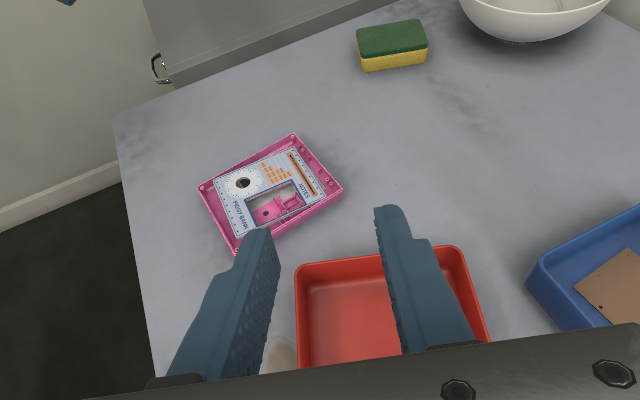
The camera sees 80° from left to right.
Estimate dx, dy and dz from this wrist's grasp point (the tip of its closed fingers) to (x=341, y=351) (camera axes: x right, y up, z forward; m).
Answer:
(0.017, -0.122, 0.192)

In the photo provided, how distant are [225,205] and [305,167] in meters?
0.10

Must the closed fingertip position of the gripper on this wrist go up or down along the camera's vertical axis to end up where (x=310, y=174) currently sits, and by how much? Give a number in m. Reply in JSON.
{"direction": "up", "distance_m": 0.045}

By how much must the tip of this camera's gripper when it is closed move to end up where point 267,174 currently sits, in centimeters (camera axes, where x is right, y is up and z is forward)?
(-6.5, 4.6, 30.0)

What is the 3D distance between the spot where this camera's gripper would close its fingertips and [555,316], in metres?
0.28

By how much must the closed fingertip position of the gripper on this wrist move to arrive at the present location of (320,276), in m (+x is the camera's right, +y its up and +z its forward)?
(-0.002, -0.059, 0.215)

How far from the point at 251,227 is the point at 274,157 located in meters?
0.10

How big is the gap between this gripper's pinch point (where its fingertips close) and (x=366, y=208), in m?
0.28

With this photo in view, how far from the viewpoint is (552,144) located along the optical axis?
17.26 inches

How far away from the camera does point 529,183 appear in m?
0.41

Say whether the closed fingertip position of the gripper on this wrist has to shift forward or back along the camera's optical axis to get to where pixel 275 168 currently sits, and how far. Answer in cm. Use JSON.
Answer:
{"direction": "forward", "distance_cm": 30.4}

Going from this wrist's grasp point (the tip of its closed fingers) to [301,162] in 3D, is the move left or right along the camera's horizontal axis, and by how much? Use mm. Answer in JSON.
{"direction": "left", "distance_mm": 25}

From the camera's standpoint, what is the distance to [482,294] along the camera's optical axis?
35.7 centimetres

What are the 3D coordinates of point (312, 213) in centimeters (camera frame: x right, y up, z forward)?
(-0.8, -1.5, 42.2)

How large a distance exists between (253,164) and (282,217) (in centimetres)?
9.1

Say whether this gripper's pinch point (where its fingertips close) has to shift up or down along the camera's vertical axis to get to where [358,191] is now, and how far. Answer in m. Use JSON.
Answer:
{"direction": "up", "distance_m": 0.025}

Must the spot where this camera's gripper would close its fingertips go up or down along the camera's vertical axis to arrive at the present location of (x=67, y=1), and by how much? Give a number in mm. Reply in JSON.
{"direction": "up", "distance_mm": 183}

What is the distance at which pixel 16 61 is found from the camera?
109.0 centimetres

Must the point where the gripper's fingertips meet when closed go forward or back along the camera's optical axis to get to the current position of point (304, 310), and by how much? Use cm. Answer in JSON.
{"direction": "forward", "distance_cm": 20.2}

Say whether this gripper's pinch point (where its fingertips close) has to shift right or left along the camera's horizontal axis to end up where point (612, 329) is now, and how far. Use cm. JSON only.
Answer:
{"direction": "right", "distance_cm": 4.2}
